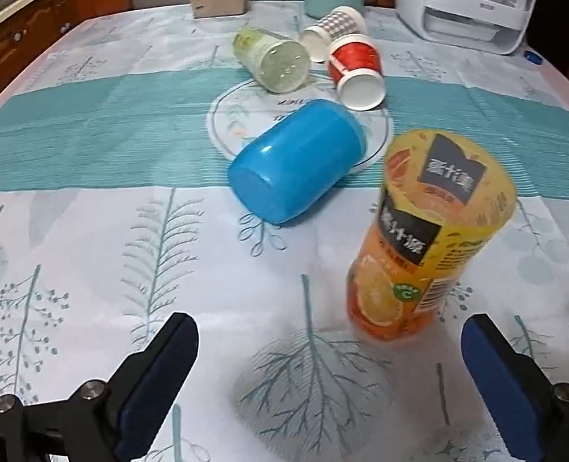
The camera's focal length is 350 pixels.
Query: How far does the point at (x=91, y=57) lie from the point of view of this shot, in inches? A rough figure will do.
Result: Around 19 inches
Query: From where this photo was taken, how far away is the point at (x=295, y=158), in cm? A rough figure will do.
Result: Around 25 centimeters
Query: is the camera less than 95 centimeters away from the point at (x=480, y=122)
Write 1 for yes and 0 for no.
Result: 1
